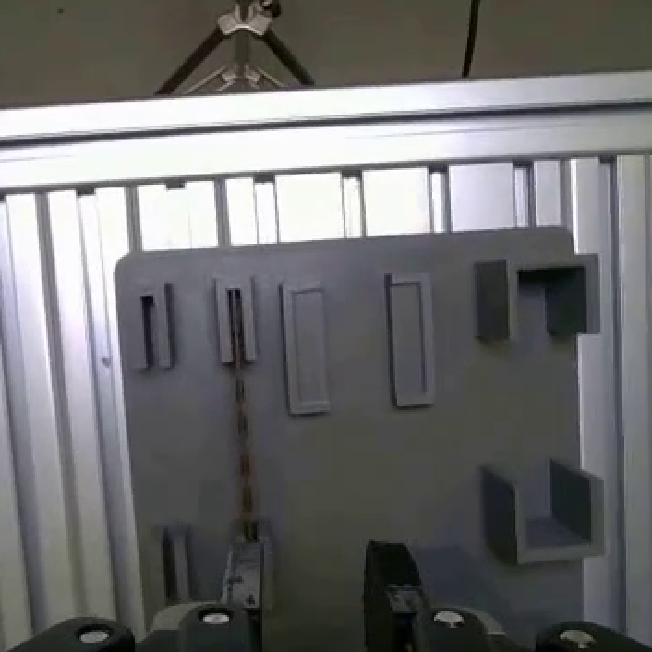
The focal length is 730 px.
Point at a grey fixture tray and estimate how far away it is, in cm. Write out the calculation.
Pixel: (410, 361)
Opposite edges: (134, 484), (577, 456)
Span in pixels = sqrt((577 - 134)**2 + (484 - 456)**2) = 444 px
True span ~ 20.3 cm
Depth = focal length * true span / span in pixels = 730 * 20.3 / 444 = 33.4 cm
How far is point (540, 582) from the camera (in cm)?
34.2
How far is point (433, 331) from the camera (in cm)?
32.6
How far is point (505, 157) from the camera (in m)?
0.330
